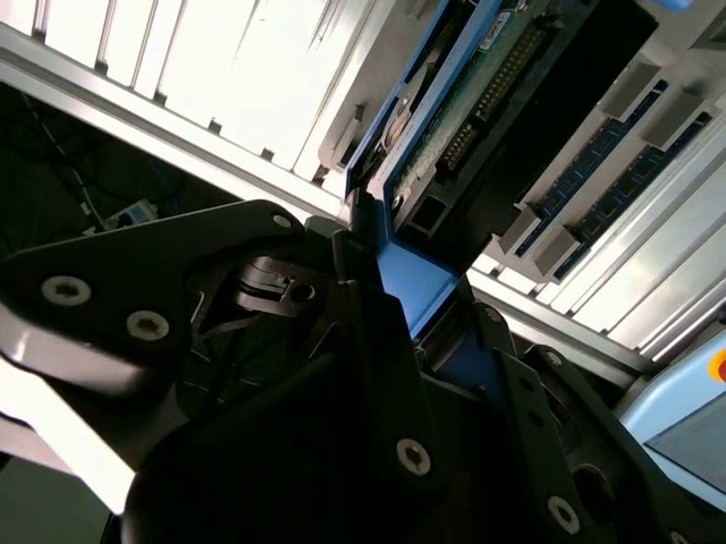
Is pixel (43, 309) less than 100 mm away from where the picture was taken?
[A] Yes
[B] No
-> [A] Yes
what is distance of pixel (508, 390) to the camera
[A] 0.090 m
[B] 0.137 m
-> [A] 0.090 m
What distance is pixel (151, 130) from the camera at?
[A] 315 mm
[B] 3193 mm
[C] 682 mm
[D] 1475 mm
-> [A] 315 mm
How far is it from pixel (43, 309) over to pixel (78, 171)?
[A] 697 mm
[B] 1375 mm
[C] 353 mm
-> [B] 1375 mm
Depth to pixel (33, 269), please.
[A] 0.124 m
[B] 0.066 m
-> [B] 0.066 m
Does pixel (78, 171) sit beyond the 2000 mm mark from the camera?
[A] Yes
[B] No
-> [B] No
